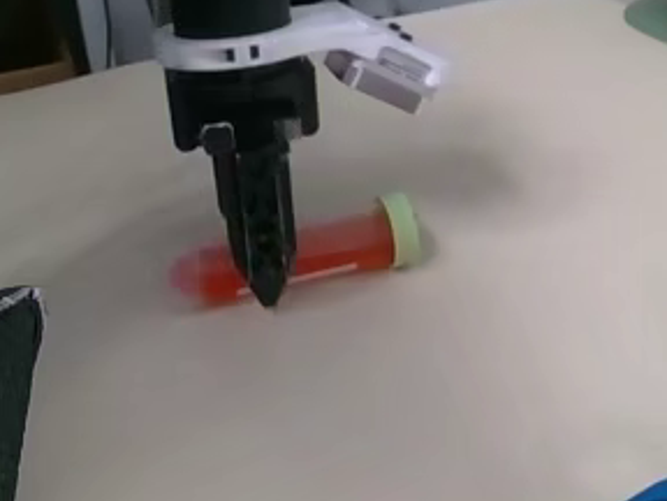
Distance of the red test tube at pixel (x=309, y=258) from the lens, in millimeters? 413 millimeters from the camera.
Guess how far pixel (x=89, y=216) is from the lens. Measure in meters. 0.488 meters.
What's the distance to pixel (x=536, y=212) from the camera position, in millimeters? Around 463 millimeters.
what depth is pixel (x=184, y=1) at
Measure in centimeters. 35.1 centimeters from the camera.
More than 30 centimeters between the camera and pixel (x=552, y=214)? yes
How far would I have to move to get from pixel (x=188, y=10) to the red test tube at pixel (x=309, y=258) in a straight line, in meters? I'd say 0.123 meters.
